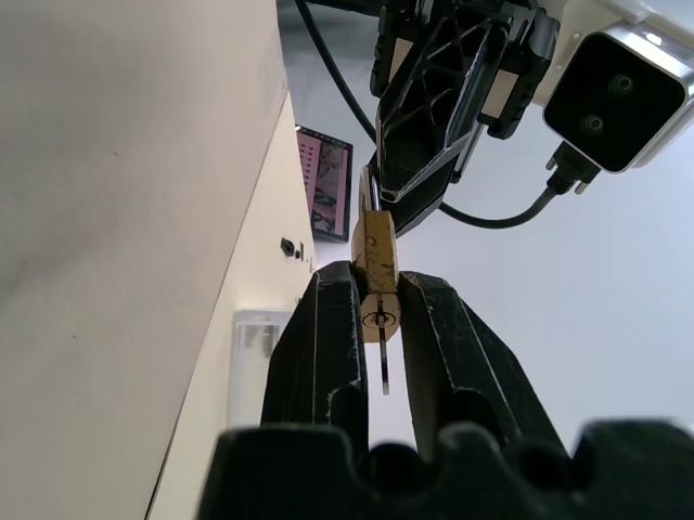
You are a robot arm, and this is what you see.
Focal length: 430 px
Operator: I'd like the distance from the camera to pixel column 78, row 489.
Robot: Looks like 196 millimeters.
Operator: I'd like the distance from the camera to pixel column 156, row 304.
Robot: Looks like 258 millimeters.
Operator: I'd like the distance from the camera to pixel column 419, row 155.
Robot: Looks like 113 millimeters.
Operator: I'd like the distance from the camera to pixel column 291, row 262.
Robot: Looks like 629 millimeters.
